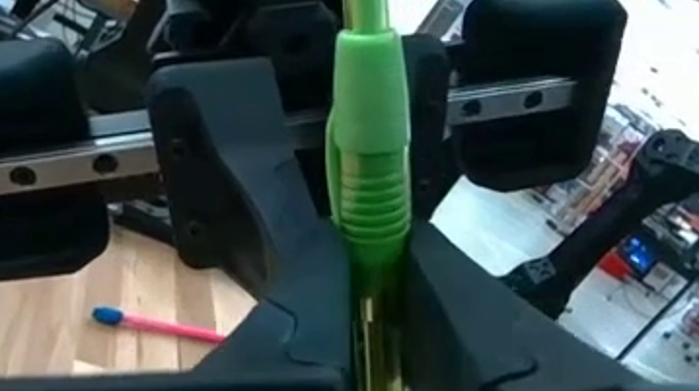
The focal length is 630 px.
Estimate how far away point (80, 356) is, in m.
0.48
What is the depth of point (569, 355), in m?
0.06
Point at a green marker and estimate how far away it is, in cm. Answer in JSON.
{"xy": [370, 113], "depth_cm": 9.3}
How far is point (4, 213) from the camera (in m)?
0.17
